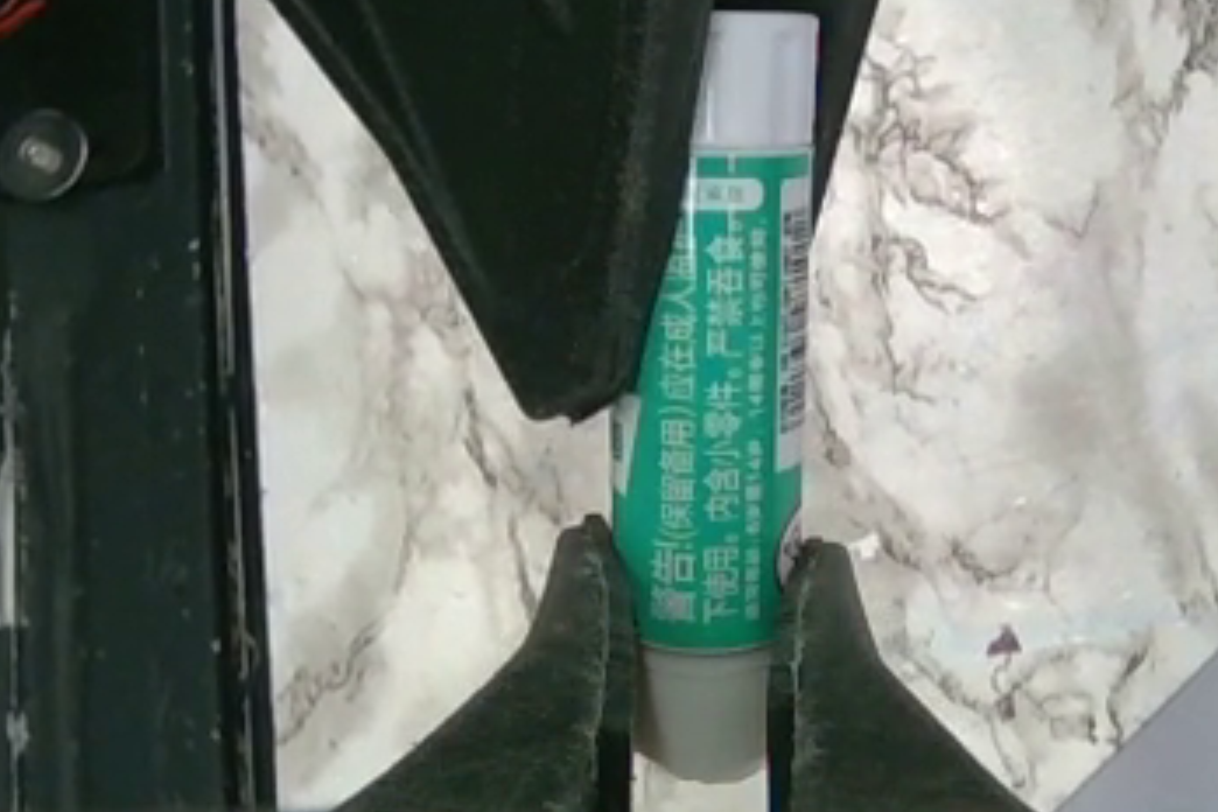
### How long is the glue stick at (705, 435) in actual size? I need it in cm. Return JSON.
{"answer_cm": 7.3}

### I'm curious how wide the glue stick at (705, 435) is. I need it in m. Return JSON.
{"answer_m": 0.016}

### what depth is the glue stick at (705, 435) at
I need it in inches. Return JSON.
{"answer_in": 5.0}

